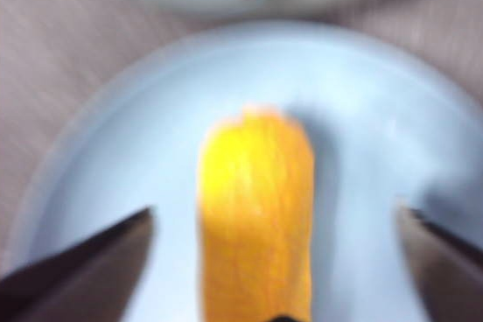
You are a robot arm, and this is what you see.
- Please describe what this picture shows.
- The blurry picture shows an elongated yellow-orange object lying on a pale blue round dish, with dark gripper fingers visible on either side.
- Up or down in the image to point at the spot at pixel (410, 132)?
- Up.
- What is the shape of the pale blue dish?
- The pale blue dish appears to be round.
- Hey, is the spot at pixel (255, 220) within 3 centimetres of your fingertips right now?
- Yes.
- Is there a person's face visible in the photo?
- No, there is no person's face visible in the photo.
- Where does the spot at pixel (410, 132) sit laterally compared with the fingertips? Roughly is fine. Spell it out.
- Right by five centimetres.
